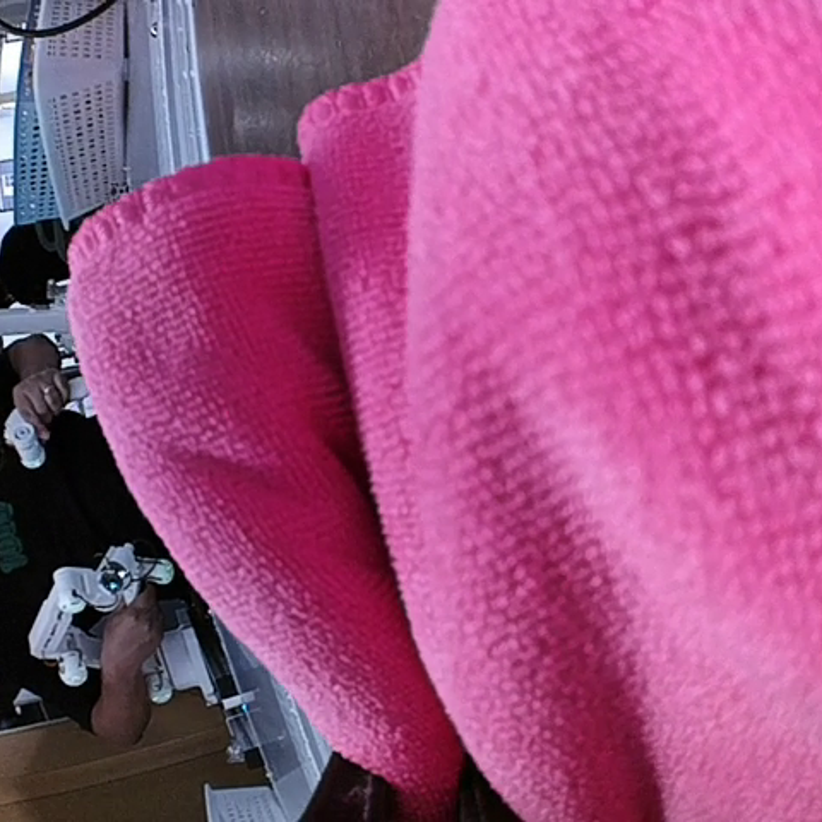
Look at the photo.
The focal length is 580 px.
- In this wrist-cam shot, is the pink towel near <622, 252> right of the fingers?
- Yes
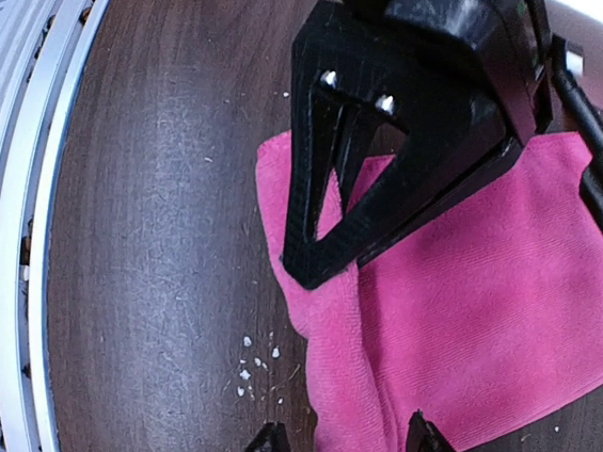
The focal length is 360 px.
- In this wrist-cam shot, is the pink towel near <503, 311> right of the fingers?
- Yes
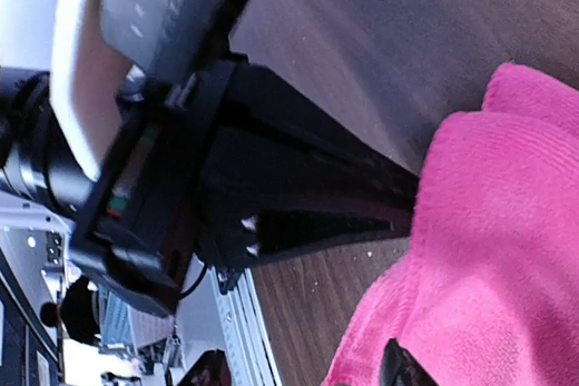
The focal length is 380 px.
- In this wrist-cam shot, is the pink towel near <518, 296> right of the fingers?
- Yes
